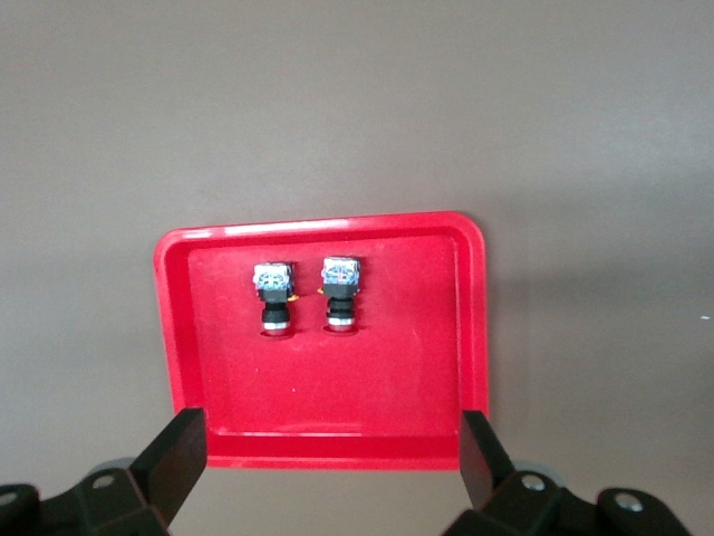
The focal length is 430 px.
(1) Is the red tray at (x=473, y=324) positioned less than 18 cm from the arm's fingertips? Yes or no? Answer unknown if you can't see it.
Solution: No.
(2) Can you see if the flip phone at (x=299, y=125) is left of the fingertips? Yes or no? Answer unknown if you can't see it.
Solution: unknown
